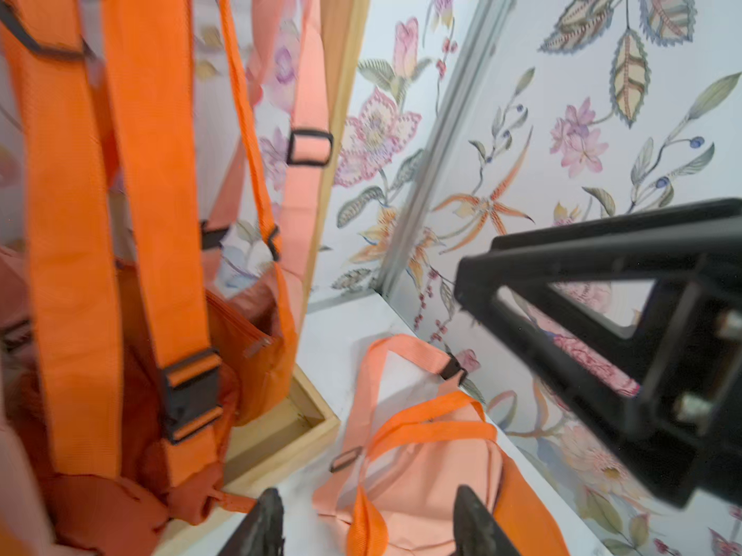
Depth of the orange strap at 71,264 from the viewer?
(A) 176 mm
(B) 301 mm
(A) 176 mm
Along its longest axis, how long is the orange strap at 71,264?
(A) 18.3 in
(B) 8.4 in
(B) 8.4 in
